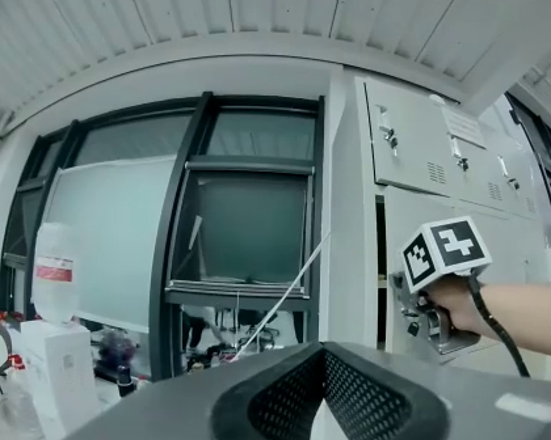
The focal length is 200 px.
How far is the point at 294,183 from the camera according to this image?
1.373 metres

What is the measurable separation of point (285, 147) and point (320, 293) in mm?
1124

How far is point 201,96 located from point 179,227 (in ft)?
3.606

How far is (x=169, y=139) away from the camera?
1.601 m

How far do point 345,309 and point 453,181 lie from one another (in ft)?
1.707

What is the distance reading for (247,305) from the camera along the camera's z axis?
1028 mm

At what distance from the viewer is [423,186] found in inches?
17.27

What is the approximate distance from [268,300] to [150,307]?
27.29 inches

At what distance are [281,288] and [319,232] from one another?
1.261 feet

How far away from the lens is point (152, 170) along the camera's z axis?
1.458m

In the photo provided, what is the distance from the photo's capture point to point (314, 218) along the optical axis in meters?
1.157

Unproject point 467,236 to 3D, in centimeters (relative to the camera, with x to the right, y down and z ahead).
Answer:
(20.7, 1.1, 15.1)

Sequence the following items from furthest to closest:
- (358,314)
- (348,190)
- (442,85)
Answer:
1. (442,85)
2. (348,190)
3. (358,314)

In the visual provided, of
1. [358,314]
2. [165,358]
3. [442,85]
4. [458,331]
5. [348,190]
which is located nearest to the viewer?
[458,331]

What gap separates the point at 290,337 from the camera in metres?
1.063

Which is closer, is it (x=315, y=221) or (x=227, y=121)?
(x=315, y=221)

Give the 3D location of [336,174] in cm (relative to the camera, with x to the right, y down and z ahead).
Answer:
(24.3, -19.2, 78.8)

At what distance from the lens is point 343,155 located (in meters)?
0.705

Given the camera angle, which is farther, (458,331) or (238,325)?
(238,325)

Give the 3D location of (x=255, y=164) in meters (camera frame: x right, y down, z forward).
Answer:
(-0.136, -0.361, 1.314)

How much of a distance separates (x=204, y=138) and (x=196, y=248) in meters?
0.859

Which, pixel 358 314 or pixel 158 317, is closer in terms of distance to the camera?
pixel 358 314

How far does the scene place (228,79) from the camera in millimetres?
1461
